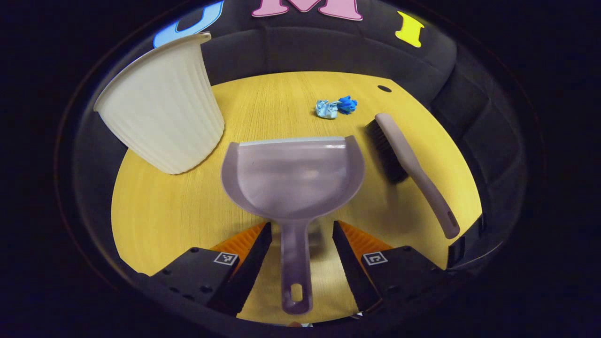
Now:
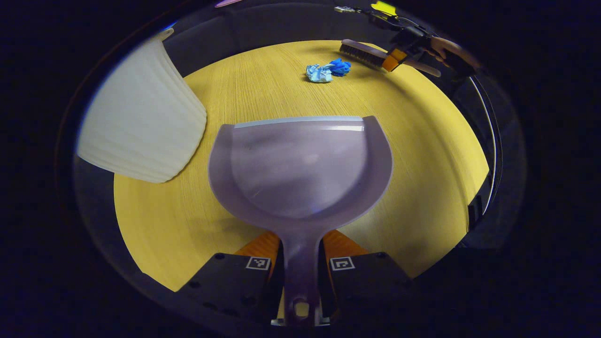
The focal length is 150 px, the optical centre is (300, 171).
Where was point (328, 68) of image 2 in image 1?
[336, 105]
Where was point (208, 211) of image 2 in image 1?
[203, 208]
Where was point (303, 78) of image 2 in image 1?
[312, 112]
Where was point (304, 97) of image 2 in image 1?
[308, 130]
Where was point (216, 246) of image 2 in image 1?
[200, 238]
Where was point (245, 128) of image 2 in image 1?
[251, 146]
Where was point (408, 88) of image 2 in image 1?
[409, 129]
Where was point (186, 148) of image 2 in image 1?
[200, 152]
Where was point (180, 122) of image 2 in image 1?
[201, 129]
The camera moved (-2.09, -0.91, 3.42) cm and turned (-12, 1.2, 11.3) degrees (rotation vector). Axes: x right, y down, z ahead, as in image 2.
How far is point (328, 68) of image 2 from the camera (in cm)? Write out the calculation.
Same point in image 1: (336, 105)
Lens distortion: too large to triangulate
Depth ≈ 22.7 cm
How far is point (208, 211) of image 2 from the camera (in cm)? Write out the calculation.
Same point in image 1: (203, 208)
Lens distortion: too large to triangulate
Depth ≈ 17.8 cm
